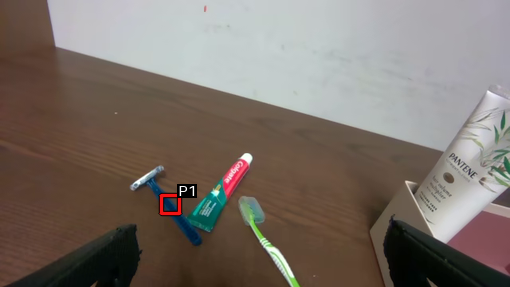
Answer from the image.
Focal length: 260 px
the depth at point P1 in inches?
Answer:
Approx. 11.7 inches
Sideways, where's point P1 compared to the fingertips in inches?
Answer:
Left by 3.9 inches
